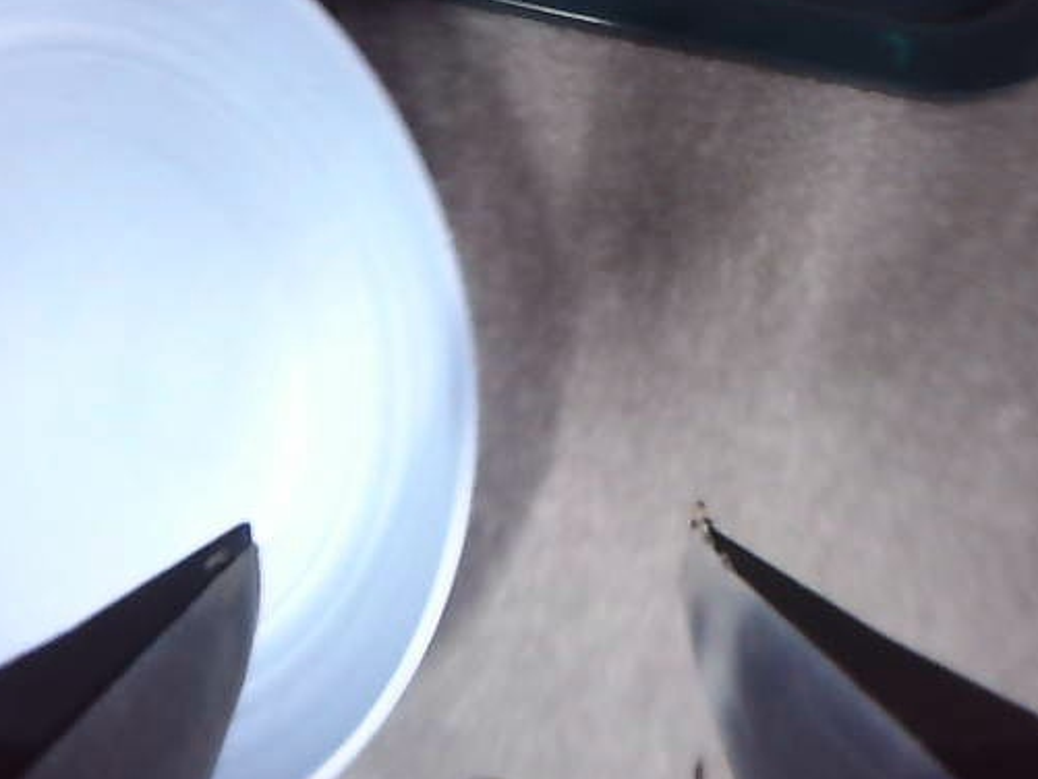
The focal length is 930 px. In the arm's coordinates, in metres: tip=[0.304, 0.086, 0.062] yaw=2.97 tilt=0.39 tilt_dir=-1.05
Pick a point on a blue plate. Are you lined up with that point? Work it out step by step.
Blue plate: pixel (63, 330)
Going straight down, the gripper lands at: (537, 482)
Offset right in the image ~ -0.106 m
Offset up in the image ~ 0.028 m
Image right, in the arm's axes = (cos(yaw), sin(yaw)) = (cos(2.97), sin(2.97)) = (-0.985, 0.171)
Image up, in the arm's axes = (-sin(yaw), cos(yaw)) = (-0.171, -0.985)
Move = offset right * image right + offset up * image up = -0.106 * (-0.985, 0.171) + 0.028 * (-0.171, -0.985) = (0.100, -0.046) m
New position = tip + move = (0.304, 0.086) + (0.100, -0.046) = (0.404, 0.040) m
Distance to move = sqrt(0.100**2 + (-0.046)**2) = 0.110 m
Lined up (within 0.02 m)? 0.110 >= 0.02, so no
